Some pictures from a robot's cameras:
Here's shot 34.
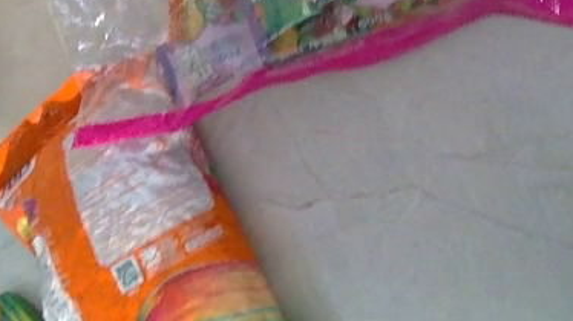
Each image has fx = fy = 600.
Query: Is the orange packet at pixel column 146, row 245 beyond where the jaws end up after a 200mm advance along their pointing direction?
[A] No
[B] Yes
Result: [A]
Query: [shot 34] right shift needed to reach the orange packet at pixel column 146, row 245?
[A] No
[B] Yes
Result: [A]
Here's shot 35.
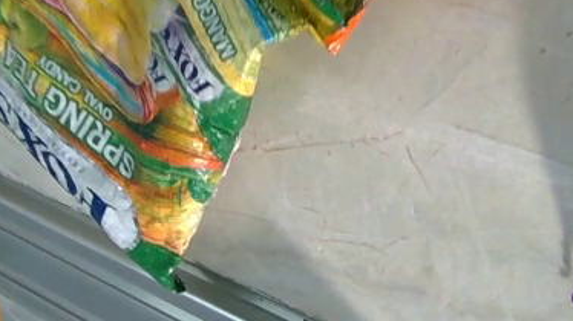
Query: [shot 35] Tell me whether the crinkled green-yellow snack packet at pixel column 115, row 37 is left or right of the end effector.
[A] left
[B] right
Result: [A]
